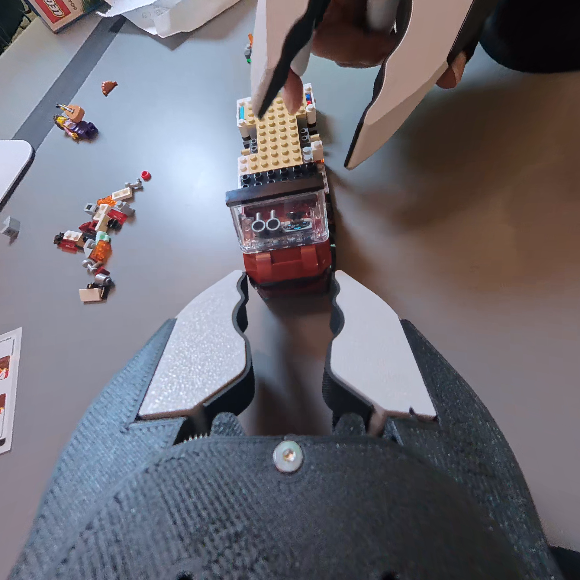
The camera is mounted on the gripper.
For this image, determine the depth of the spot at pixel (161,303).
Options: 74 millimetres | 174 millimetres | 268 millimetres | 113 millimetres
174 millimetres
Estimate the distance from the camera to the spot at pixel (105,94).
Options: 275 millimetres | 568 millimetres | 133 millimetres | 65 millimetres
275 millimetres
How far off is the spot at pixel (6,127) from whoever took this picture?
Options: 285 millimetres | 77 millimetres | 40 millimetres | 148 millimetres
285 millimetres
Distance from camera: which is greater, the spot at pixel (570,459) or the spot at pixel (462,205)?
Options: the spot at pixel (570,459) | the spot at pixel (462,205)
the spot at pixel (462,205)
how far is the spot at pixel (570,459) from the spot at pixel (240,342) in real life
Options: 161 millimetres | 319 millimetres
161 millimetres
